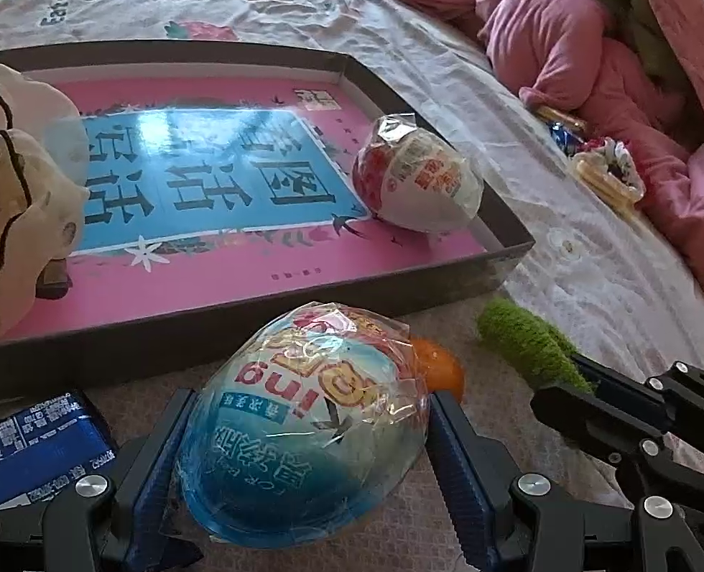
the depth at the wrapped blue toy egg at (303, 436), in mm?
81 mm
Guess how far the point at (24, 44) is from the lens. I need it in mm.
245 mm
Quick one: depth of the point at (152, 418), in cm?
13.3 cm
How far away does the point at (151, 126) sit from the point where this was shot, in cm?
22.8 cm
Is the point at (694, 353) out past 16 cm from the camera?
yes
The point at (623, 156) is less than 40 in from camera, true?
yes
